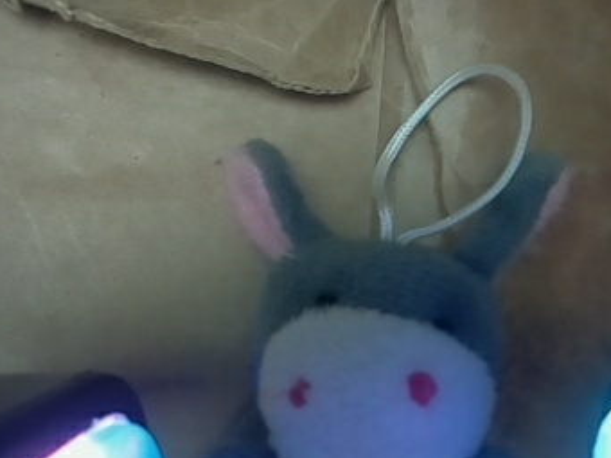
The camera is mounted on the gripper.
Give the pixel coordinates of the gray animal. (x=362, y=394)
